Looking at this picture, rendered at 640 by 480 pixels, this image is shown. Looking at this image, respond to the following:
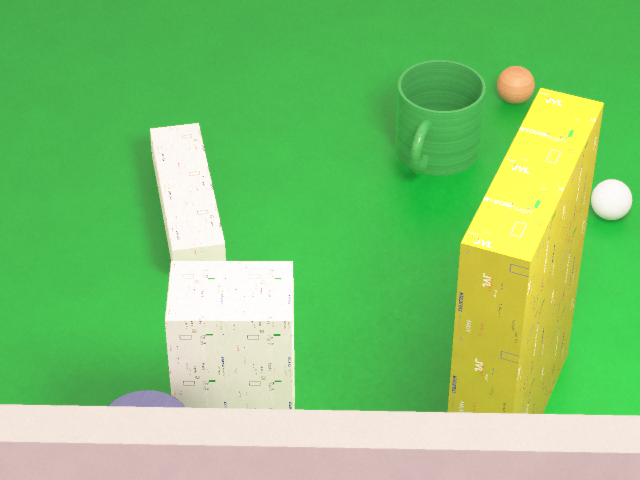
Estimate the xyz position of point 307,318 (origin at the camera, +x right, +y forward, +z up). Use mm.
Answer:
(-12, 1544, -72)

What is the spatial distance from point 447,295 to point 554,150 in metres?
0.32

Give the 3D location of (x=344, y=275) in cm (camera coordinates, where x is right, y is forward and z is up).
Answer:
(2.3, 158.7, -3.4)

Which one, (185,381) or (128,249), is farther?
(128,249)

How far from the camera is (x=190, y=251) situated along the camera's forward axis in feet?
5.13

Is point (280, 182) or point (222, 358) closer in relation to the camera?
point (222, 358)

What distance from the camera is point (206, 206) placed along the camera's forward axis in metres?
1.60

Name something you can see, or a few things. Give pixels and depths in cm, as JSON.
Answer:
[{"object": "ball", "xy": [515, 84], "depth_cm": 175.5}]

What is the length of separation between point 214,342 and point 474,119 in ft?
1.50

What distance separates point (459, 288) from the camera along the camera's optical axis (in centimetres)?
122.5

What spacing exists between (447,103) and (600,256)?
247 mm

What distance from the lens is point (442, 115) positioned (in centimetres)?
164.3

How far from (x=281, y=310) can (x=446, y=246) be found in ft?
1.11

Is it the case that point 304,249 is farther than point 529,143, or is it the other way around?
point 304,249

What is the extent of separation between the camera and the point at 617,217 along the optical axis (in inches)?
64.14

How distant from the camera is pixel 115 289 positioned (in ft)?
5.16

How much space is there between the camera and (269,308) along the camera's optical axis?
4.331ft

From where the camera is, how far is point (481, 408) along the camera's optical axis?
4.262ft
